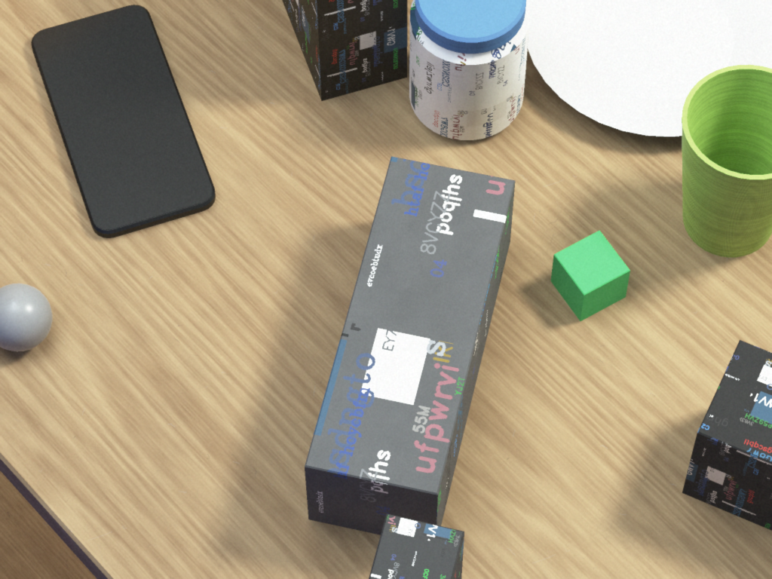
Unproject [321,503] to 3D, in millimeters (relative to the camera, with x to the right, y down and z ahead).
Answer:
(-36, 118, 1286)

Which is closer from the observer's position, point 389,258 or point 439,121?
point 389,258

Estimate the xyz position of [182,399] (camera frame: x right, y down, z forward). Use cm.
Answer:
(-11.8, 6.4, 134.9)

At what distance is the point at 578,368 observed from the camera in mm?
1359

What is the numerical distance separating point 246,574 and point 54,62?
36.8cm

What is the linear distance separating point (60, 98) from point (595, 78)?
334 millimetres

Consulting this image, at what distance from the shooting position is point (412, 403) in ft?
4.162

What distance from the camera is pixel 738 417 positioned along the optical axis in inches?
49.42

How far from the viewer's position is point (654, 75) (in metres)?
1.458

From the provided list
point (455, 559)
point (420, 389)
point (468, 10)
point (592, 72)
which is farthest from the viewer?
point (592, 72)

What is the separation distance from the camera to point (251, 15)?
148.7 cm

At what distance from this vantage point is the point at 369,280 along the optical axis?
130.7 centimetres

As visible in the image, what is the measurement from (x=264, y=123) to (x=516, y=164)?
15.9cm

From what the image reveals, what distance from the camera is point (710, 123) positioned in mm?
1368

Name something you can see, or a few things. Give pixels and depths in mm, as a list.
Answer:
- cup [734, 144]: 1391 mm
- phone [122, 121]: 1437 mm

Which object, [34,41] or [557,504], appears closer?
[557,504]

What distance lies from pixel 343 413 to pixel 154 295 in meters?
0.177

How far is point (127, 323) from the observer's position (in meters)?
1.375
